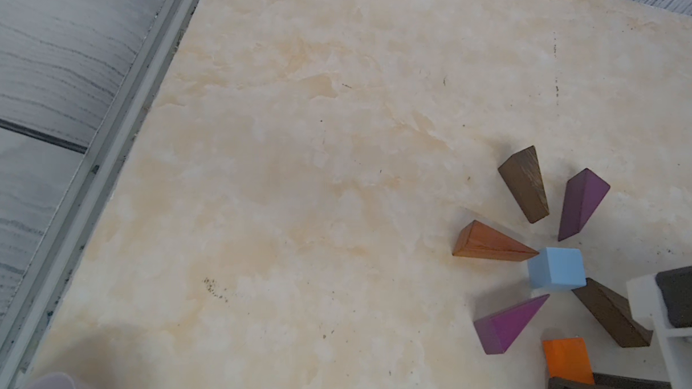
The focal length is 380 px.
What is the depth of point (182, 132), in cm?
36.6
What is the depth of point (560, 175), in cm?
38.0
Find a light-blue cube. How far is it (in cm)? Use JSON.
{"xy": [555, 269], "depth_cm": 31.7}
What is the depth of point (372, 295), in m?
0.33
